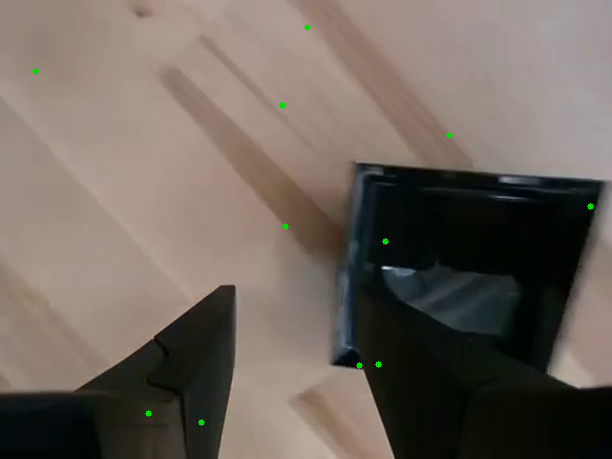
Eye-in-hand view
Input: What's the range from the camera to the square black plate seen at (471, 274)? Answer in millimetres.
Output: 112 millimetres
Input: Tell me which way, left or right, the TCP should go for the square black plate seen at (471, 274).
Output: right
